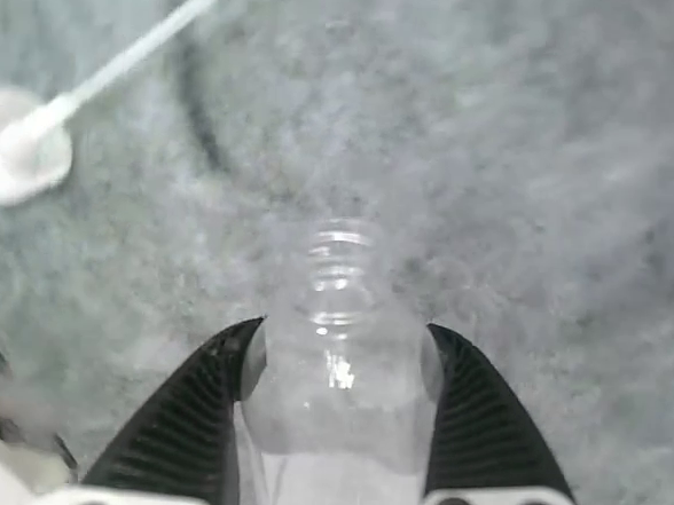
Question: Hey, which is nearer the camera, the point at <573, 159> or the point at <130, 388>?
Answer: the point at <573, 159>

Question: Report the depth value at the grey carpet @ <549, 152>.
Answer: 12.1 cm

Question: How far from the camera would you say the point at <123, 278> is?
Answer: 15.4 cm

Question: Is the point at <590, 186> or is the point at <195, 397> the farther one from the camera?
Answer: the point at <590, 186>

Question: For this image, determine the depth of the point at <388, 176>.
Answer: 12.8 cm

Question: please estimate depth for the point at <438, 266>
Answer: 13.9 cm

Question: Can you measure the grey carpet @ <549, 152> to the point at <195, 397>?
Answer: 9.4 cm

